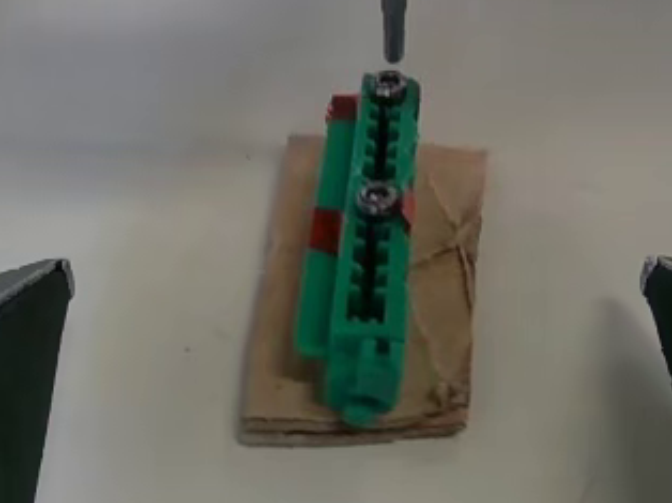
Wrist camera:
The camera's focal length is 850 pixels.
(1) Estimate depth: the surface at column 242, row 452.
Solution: about 10.0 centimeters
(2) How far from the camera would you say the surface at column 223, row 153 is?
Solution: about 13.1 centimeters
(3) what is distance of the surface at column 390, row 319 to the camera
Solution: about 9.4 centimeters
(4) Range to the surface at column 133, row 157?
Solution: about 13.0 centimeters
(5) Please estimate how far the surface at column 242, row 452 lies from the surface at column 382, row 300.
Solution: about 2.5 centimeters
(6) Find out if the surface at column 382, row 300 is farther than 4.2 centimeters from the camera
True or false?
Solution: true
